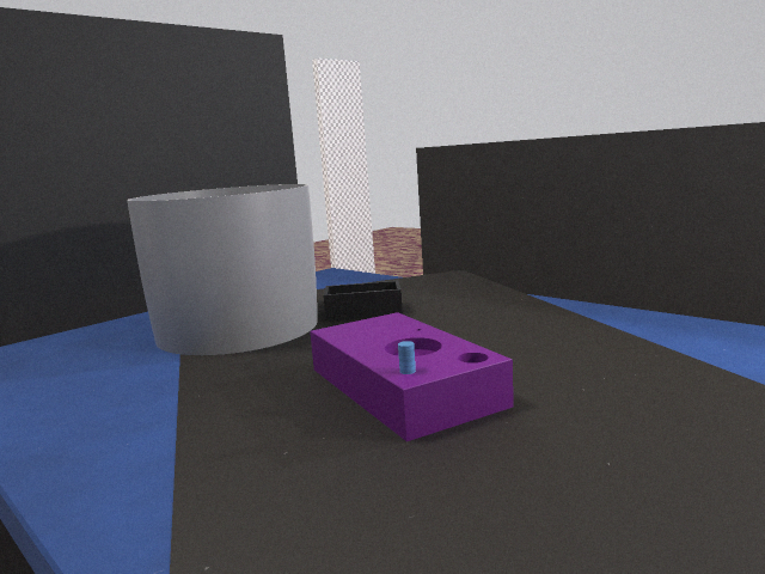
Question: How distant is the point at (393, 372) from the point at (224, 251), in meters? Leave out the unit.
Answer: 0.224

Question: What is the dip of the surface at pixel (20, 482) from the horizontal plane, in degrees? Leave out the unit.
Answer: 0

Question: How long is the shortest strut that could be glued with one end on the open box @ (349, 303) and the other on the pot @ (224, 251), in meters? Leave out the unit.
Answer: 0.007

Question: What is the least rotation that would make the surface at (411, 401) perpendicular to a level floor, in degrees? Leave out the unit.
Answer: 0

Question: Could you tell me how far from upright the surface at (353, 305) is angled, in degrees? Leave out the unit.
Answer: 0

